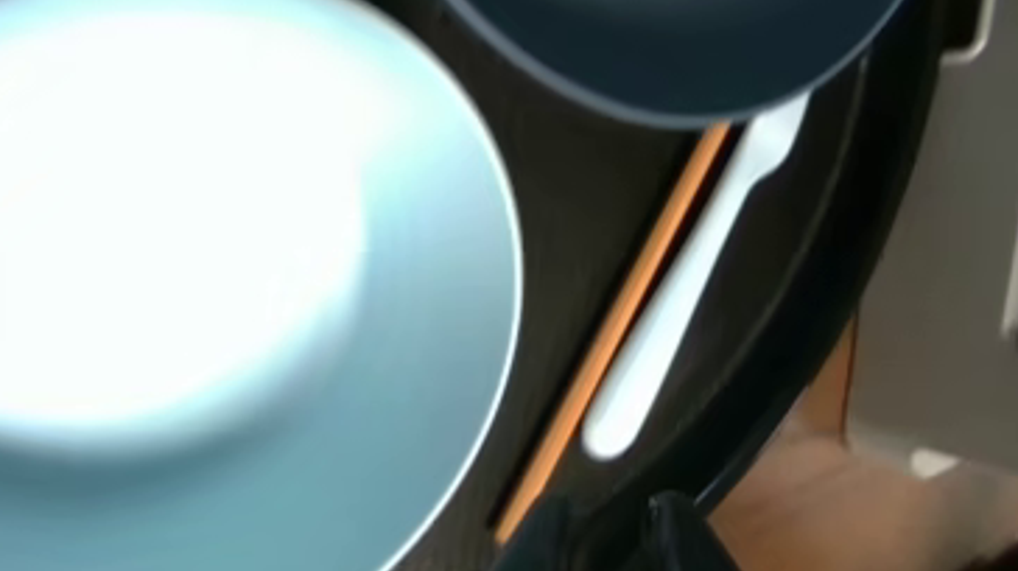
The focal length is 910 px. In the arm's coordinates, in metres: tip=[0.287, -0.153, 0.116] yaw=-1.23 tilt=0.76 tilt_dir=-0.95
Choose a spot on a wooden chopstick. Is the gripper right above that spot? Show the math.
Wooden chopstick: pixel (683, 194)
Spot straight below the gripper: (205, 270)
Offset right in the picture ≈ 0.132 m
Offset up in the picture ≈ -0.003 m
Picture right, in the arm's axes = (cos(yaw), sin(yaw)) = (cos(-1.23), sin(-1.23)) = (0.334, -0.942)
Picture up, in the arm's axes = (-sin(yaw), cos(yaw)) = (0.942, 0.334)
Move = offset right × picture right + offset up × picture up = 0.132 × (0.334, -0.942) + (-0.003) × (0.942, 0.334) = (0.041, -0.125) m
Target = tip + move = (0.287, -0.153) + (0.041, -0.125) = (0.328, -0.278) m
Distance to move = √(0.041² + (-0.125)²) = 0.132 m
Lined up (within 0.02 m)? 0.132 ≥ 0.02, so no
